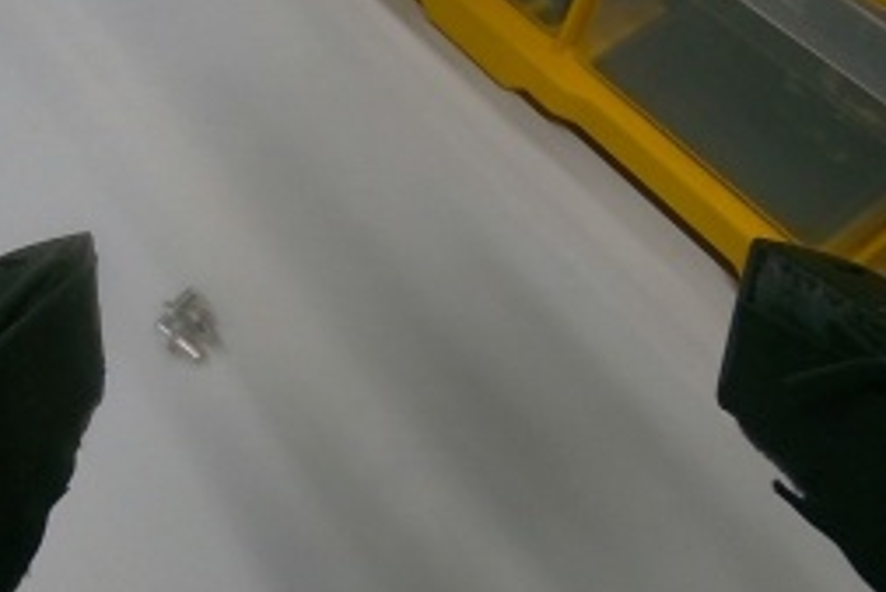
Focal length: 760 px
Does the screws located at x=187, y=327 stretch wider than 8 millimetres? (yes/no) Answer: yes
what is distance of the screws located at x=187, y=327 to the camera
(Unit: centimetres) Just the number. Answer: 25.0
